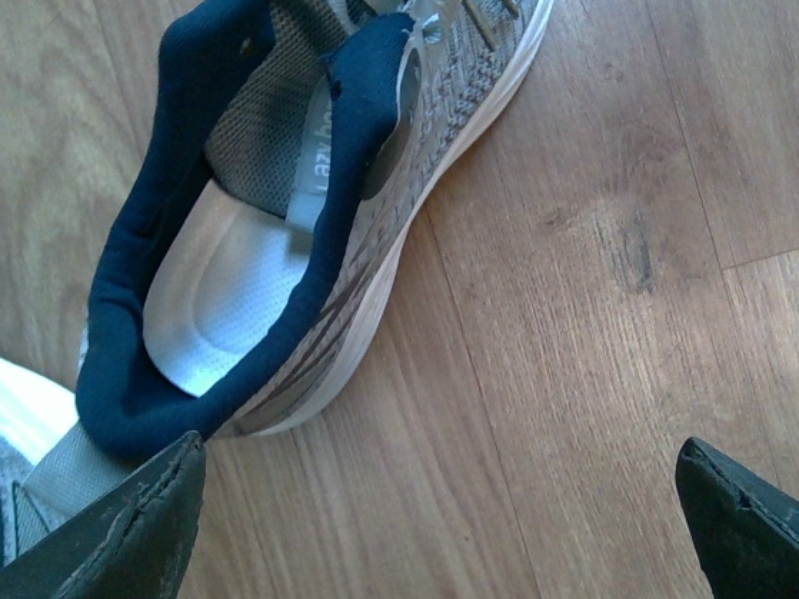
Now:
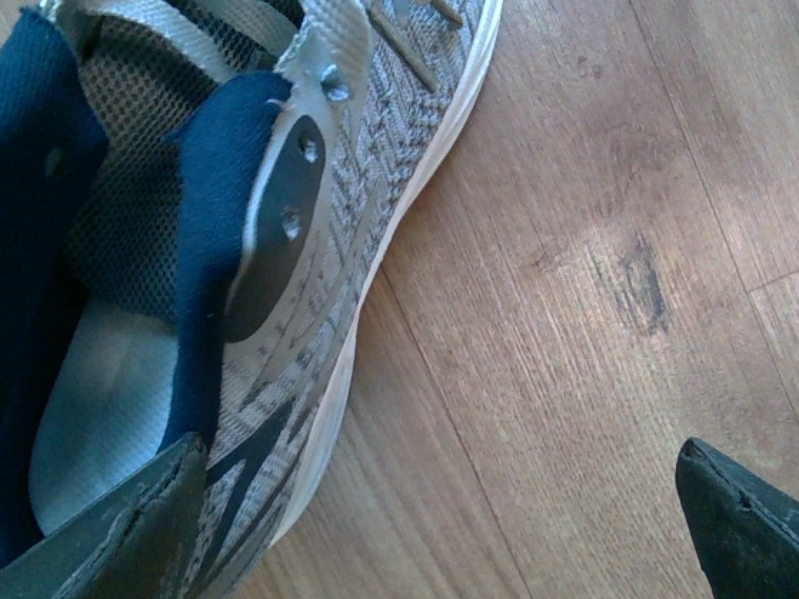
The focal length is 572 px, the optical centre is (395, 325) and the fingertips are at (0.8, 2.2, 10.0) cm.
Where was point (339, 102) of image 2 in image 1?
[431, 44]
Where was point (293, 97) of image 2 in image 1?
[413, 32]
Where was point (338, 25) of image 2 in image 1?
out of view
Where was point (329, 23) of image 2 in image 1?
out of view
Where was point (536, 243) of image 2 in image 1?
[553, 206]
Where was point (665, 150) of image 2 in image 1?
[666, 146]
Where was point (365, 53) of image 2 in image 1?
[455, 9]
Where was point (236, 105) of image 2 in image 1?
[381, 32]
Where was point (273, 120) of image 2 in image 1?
[405, 43]
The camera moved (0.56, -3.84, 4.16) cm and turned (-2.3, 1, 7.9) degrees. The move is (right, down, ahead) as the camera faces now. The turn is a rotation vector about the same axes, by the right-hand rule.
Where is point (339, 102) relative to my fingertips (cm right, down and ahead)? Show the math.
Same point in image 1: (431, 44)
Lens distortion: small
With the camera's turn undone = (431, 44) rotated by (2.3, -1, -7.9) degrees = (380, 13)
Shift in y = 13 - 102 = -89 px
Pixels from centre = 13 - 325 = -312 px
Depth = (focal length × move down - pixels from centre × move ahead) / shift = (572 × (-3.84) - (-312) × 4.16) / (-89) = (-2196.48 - (-1297.92)) / (-89) = -898.56 / (-89) = 10.1 cm
Right of the camera = (x - centre x) × depth / focal length = (339 - 395) × 10.1 / 572 = -1.0 cm
Down from the camera = (y - centre y) × depth / focal length = (102 - 325) × 10.1 / 572 = -3.9 cm
From the fingertips = (right, down, depth) - fingertips = (-1.0, -3.9, 10.1) - (0.8, 2.2, 10.0) = (-1.8, -6.1, 0.1) cm
Would the fingertips close on that exact spot? no
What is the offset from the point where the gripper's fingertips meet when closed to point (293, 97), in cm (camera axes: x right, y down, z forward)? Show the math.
Same point in image 1: (413, 32)
Lens distortion: small
With the camera's turn undone = (413, 32) rotated by (2.3, -1, -7.9) degrees = (360, 3)
Shift in y = 3 - 97 = -94 px
Pixels from centre = 3 - 325 = -322 px
Depth = (focal length × move down - pixels from centre × move ahead) / shift = (572 × (-3.84) - (-322) × 4.16) / (-94) = (-2196.48 - (-1339.52)) / (-94) = -856.96 / (-94) = 9.1 cm
Right of the camera = (x - centre x) × depth / focal length = (293 - 395) × 9.1 / 572 = -1.6 cm
Down from the camera = (y - centre y) × depth / focal length = (97 - 325) × 9.1 / 572 = -3.6 cm
From the fingertips = (right, down, depth) - fingertips = (-1.6, -3.6, 9.1) - (0.8, 2.2, 10.0) = (-2.4, -5.8, -0.9) cm
Would the fingertips close on that exact spot? no
